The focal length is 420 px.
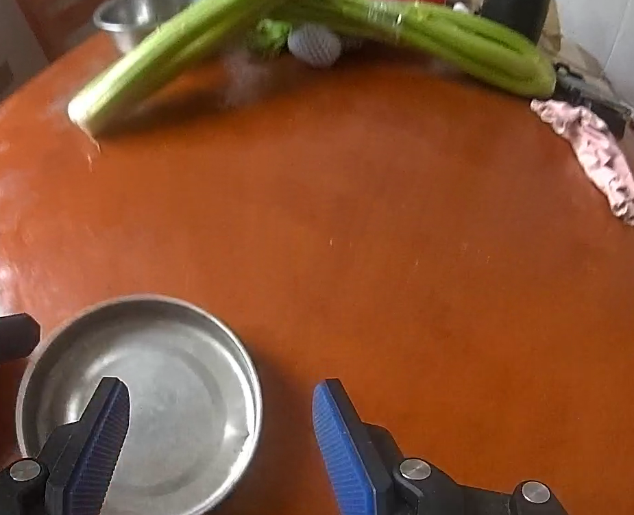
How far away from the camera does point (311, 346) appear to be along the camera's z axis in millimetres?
258

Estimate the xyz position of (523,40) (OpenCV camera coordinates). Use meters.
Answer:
(0.290, -0.284, 0.463)

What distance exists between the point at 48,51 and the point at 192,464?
107.1 centimetres

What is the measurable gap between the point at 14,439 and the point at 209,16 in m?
0.388

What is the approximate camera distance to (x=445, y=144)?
1.321 ft

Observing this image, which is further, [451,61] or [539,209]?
[451,61]

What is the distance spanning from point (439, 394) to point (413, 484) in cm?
18.7

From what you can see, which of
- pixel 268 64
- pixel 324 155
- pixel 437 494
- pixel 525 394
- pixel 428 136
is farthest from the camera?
pixel 268 64

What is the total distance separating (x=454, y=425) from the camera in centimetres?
23.9

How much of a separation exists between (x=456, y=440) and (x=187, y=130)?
1.109 ft

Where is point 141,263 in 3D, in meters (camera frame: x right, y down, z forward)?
(-0.122, 0.004, 0.277)

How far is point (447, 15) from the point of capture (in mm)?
446

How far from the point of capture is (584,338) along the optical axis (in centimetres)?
28.9

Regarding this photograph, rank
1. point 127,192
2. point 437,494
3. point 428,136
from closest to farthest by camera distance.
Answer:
point 437,494 → point 127,192 → point 428,136

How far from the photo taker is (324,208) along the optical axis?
329 millimetres

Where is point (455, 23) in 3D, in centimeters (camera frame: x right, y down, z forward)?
(18.6, -28.5, 44.9)

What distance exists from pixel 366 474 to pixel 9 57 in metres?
1.410

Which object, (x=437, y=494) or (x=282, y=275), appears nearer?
(x=437, y=494)

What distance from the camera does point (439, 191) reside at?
1.177 ft

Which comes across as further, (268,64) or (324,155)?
(268,64)

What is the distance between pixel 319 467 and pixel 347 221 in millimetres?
180

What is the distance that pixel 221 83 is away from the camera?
424 mm

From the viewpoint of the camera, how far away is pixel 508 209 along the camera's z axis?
0.359m
